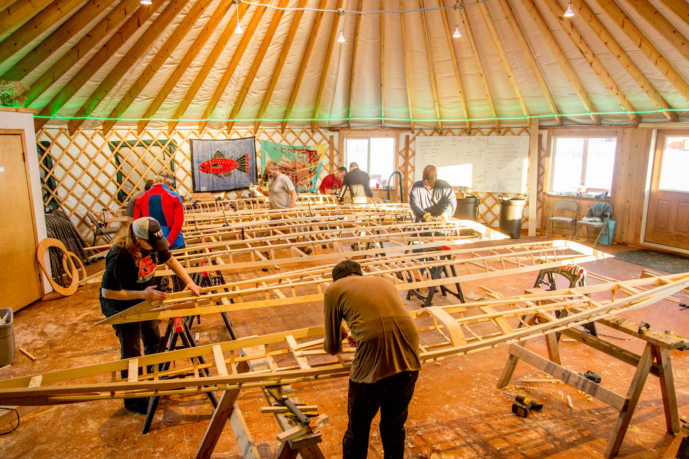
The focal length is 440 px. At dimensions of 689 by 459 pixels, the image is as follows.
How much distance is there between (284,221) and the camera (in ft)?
17.2

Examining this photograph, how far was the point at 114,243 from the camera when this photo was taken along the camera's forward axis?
108 inches

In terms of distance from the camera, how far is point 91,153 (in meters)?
7.53

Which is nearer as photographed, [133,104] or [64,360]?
[64,360]

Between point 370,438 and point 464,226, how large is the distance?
3160 millimetres

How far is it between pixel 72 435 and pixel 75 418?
0.20m

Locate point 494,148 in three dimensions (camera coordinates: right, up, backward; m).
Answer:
(3.07, 1.67, -9.02)

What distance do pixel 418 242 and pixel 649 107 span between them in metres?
4.61

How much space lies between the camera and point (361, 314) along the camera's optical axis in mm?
1939

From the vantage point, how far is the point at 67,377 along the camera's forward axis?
190 centimetres

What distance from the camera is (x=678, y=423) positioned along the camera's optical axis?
8.89ft

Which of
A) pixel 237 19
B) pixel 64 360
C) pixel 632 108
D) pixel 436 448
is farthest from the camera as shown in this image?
pixel 632 108

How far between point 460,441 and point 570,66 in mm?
5947

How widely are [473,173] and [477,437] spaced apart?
24.3ft

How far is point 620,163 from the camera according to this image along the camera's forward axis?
749 centimetres

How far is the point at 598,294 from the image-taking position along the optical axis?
5.03 m

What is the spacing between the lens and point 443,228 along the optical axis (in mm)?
5061

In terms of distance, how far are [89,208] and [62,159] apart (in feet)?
2.91

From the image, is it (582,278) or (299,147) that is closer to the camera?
(582,278)

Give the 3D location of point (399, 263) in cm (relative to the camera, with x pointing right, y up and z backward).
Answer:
(51, -32, -404)

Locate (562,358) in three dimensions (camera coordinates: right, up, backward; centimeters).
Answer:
(179, -106, -361)

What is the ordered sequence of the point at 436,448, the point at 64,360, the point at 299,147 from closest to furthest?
the point at 436,448 → the point at 64,360 → the point at 299,147

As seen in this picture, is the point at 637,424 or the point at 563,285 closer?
the point at 637,424
